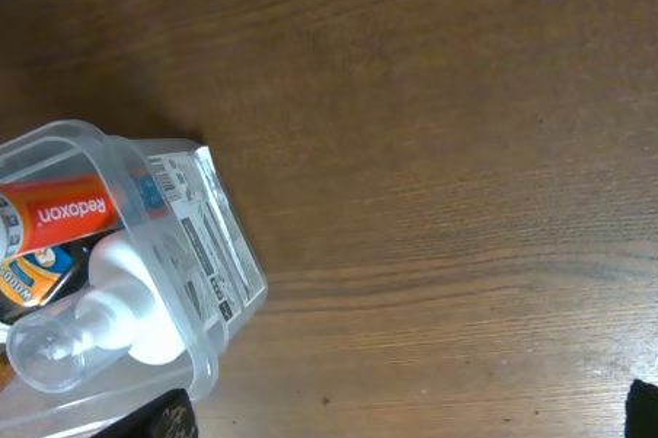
What's the planar correction from the current tool axis to the container near <25, 418>? Measure in centimeters. Answer: left by 21 centimeters; down by 13 centimeters
Looking at the gripper, is the white bottle off to its left or its right? Answer: left
What is the projected distance from the fingertips to the container near <25, 418> along the approach direction? Measure in centimeters. Answer: about 13 centimeters
How far off is the white bottle from whoever took this picture? Measure in centimeters. Answer: about 18 centimeters
